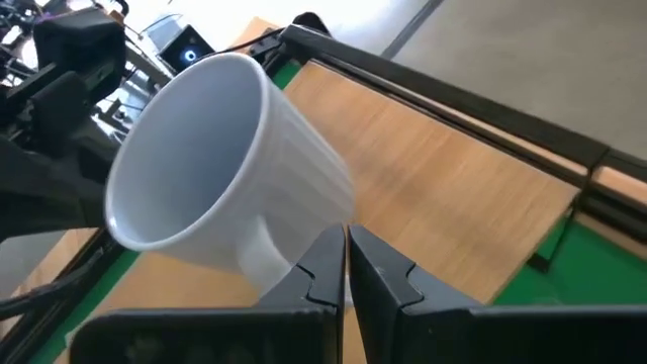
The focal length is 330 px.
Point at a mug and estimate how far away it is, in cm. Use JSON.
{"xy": [227, 140], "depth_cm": 15.5}
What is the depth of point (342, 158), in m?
0.188
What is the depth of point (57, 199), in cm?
13.9
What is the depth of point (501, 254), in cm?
13.2
